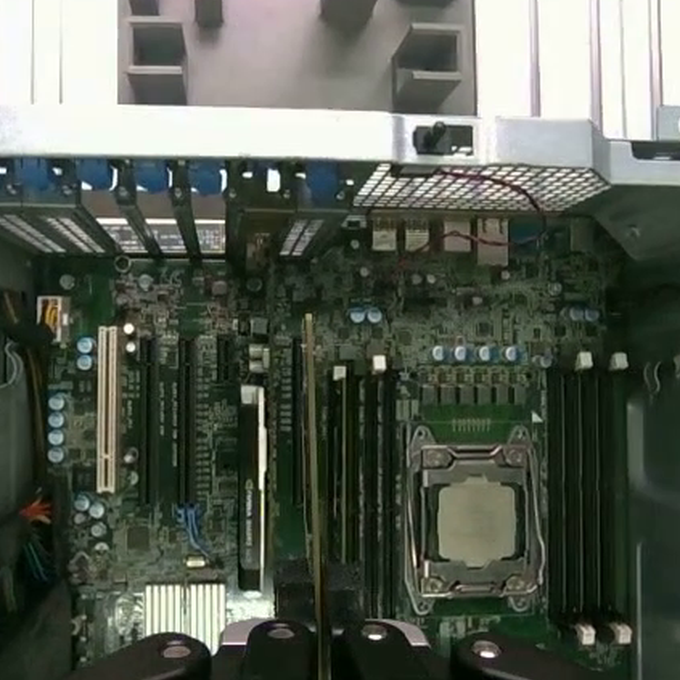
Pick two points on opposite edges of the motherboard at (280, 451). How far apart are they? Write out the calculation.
Actual size ≈ 31.6 cm
Edge pixels: (49, 457), (623, 443)
Apparent size = √((623 - 49)² + (457 - 443)²) = 574 px
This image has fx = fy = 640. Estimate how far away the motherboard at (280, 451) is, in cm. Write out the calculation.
Depth = focal length × actual size / apparent size = 640 × 31.6 / 574 = 35.2 cm
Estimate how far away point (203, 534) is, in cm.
34.1
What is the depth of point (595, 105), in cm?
38.4
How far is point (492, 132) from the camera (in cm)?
20.5
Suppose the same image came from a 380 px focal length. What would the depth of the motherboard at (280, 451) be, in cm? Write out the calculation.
Depth = focal length × actual size / apparent size = 380 × 31.6 / 574 = 20.9 cm
